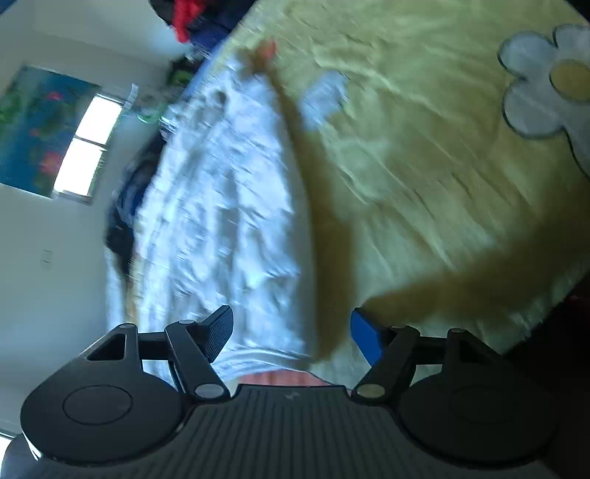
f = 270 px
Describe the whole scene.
A black gripper with two open fingers is in front of a bed, seen at a tilted angle. A yellow-green cover with a flower design and a rumpled pale blue blanket lie on the bed. Behind it are a white wall with a colourful picture, a bright window and some dark and red fabric items.
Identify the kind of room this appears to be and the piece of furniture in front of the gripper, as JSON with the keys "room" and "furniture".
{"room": "bedroom", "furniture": "bed"}
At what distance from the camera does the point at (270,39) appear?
40.7 centimeters
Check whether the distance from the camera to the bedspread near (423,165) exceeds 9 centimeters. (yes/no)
yes
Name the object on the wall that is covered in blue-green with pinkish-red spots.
It looks like a painting or other piece of wall art.
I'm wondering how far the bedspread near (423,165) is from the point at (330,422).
14.9 centimeters
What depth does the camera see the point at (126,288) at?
108.4 centimeters
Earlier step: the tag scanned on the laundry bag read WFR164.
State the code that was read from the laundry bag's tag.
WFR164
